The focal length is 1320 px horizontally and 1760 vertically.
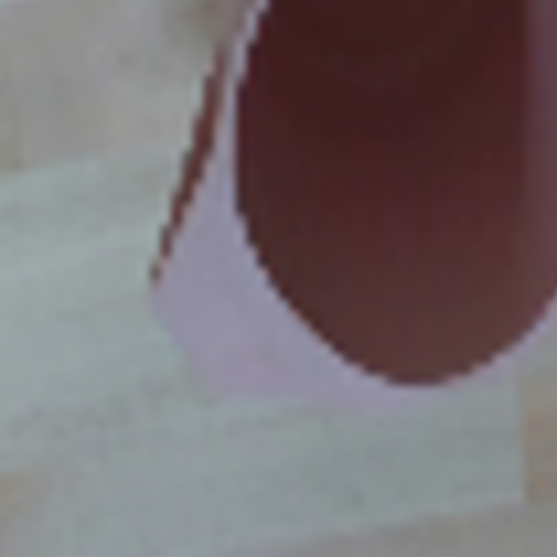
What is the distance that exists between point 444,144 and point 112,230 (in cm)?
10.6

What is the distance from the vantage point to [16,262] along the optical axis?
1.261 feet

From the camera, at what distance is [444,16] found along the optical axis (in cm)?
35.1

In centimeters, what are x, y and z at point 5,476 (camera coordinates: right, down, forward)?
(-8.5, 4.6, 41.2)

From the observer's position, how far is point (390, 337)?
0.287 meters

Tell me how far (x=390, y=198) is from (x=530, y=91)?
0.037 m

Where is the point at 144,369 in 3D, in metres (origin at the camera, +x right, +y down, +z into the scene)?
(-0.040, 0.021, 0.398)

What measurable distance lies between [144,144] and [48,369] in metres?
0.064

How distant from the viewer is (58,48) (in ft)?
1.184

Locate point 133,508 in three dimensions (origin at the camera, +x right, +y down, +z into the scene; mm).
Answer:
(-46, 54, 417)

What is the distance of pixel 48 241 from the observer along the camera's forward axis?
0.382 m

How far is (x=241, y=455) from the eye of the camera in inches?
16.12

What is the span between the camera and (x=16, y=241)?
382mm

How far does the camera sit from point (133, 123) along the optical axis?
0.369 meters

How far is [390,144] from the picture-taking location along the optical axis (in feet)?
1.080
